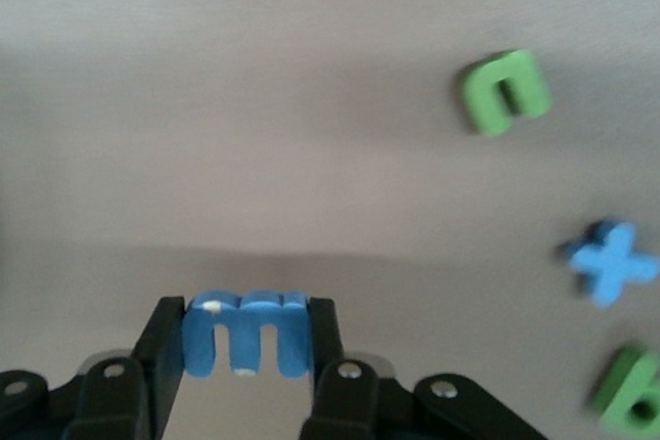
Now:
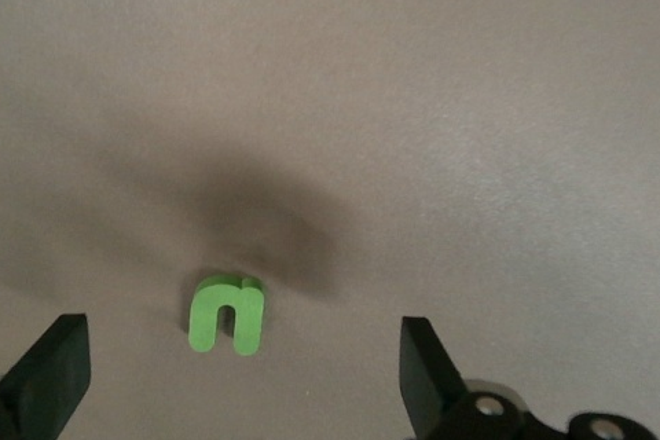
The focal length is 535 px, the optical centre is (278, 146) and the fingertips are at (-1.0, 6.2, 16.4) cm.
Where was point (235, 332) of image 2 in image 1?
[519, 100]
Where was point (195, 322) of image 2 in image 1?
[478, 111]
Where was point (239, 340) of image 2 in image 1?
[528, 103]
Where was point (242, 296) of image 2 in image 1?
[508, 64]
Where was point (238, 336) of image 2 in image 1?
[525, 100]
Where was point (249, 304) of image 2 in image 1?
[518, 67]
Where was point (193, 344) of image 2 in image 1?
[487, 132]
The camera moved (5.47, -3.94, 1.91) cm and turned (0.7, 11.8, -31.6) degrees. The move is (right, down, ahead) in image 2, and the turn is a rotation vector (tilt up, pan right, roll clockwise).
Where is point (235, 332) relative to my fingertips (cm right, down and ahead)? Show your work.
Same point in image 1: (519, 100)
Lens distortion: small
With the camera's turn undone = (519, 100) rotated by (-0.7, -11.8, 31.6) degrees = (389, 205)
Parallax in x = 389 − 235 = 154 px
Pixels from centre = 389 − 278 = 111 px
Depth = (focal length × move right − pixels from centre × move ahead) ÷ parallax = (535 × 5.47 − 111 × 1.91) ÷ 154 = (2926.45 − 212.01) ÷ 154 = 2714.44 ÷ 154 = 17.6 cm
Right of the camera = (x − centre x) × depth ÷ focal length = (235 − 278) × 17.6 ÷ 535 = -1.4 cm
Down from the camera = (y − centre y) × depth ÷ focal length = (332 − 146) × 17.6 ÷ 535 = 6.1 cm
From the fingertips = (right, down, depth) − fingertips = (-1.4, 6.1, 17.6) − (-1.0, 6.2, 16.4) = (-0.4, -0.1, 1.2) cm
Would the fingertips close on that exact spot? maybe
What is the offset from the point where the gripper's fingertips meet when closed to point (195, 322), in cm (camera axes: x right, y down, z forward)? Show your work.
Same point in image 1: (478, 111)
Lens distortion: small
With the camera's turn undone = (478, 111) rotated by (-0.7, -11.8, 31.6) degrees = (353, 194)
Parallax in x = 353 − 195 = 158 px
Pixels from centre = 353 − 278 = 75 px
Depth = (focal length × move right − pixels from centre × move ahead) ÷ parallax = (535 × 5.47 − 75 × 1.91) ÷ 158 = (2926.45 − 143.25) ÷ 158 = 2783.2 ÷ 158 = 17.6 cm
Right of the camera = (x − centre x) × depth ÷ focal length = (195 − 278) × 17.6 ÷ 535 = -2.7 cm
Down from the camera = (y − centre y) × depth ÷ focal length = (322 − 146) × 17.6 ÷ 535 = 5.8 cm
From the fingertips = (right, down, depth) − fingertips = (-2.7, 5.8, 17.6) − (-1.0, 6.2, 16.4) = (-1.7, -0.4, 1.2) cm
Would the fingertips close on that exact spot? maybe
